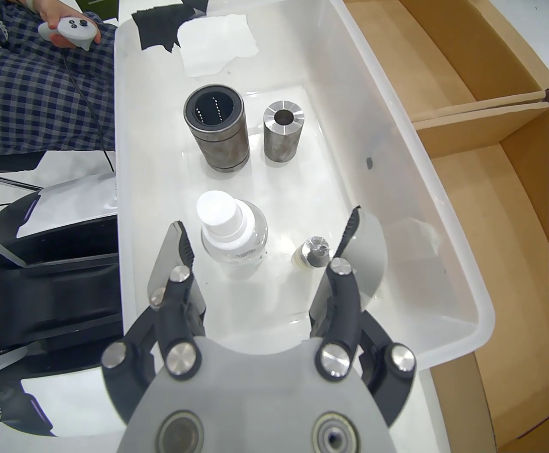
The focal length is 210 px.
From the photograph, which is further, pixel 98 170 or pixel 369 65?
pixel 98 170

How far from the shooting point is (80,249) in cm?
52.4

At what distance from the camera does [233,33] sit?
0.618ft

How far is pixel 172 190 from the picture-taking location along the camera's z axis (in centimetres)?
22.5

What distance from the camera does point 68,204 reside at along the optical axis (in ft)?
1.515

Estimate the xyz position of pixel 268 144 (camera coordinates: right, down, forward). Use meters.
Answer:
(0.001, -0.075, 0.210)

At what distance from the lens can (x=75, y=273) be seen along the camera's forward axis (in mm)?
472

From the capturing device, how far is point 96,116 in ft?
1.402

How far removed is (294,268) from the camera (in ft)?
0.676

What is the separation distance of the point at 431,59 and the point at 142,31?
36.4 cm

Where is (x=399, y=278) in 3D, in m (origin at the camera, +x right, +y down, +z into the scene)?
(0.112, 0.051, 0.169)

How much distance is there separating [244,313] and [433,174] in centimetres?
18.8

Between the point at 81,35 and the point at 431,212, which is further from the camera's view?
the point at 81,35

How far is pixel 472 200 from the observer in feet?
0.713

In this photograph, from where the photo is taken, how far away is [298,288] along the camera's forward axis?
20.1cm

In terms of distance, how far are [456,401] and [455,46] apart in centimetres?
41.7

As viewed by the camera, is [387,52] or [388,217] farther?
[387,52]

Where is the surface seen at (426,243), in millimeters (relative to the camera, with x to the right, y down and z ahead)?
(107, 17, 131)

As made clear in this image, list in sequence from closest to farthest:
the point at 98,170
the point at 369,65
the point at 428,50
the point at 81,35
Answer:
the point at 369,65, the point at 428,50, the point at 81,35, the point at 98,170

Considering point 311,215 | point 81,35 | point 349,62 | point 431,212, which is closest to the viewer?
point 431,212

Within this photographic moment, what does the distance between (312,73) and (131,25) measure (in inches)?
7.42

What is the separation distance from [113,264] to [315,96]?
1.912 ft

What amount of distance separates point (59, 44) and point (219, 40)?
0.450 meters
